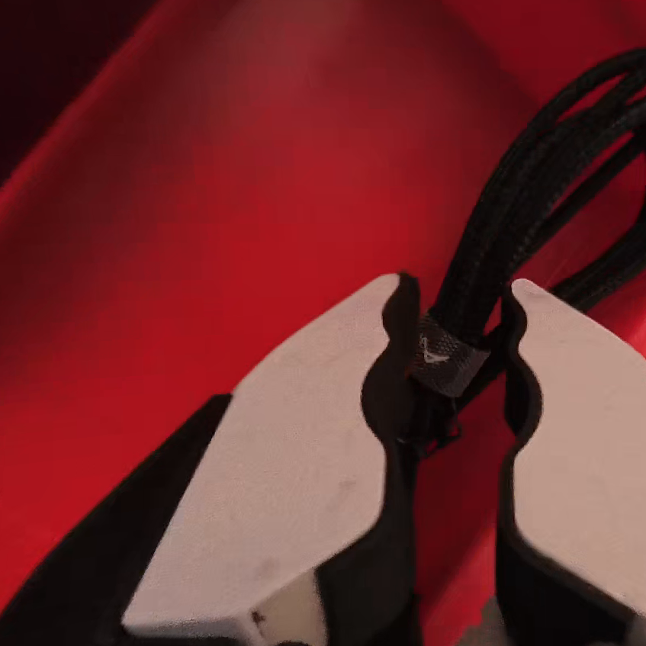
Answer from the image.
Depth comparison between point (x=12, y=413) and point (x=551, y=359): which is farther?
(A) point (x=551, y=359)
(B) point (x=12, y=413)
B

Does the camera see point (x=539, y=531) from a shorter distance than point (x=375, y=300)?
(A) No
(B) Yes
B

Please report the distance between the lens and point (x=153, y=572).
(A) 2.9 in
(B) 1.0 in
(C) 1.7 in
A

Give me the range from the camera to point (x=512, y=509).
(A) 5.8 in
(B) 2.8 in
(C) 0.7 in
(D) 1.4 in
B

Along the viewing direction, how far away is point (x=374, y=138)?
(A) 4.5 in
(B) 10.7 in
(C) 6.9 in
C

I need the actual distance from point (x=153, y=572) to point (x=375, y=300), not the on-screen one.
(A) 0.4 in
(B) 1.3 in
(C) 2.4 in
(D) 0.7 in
C

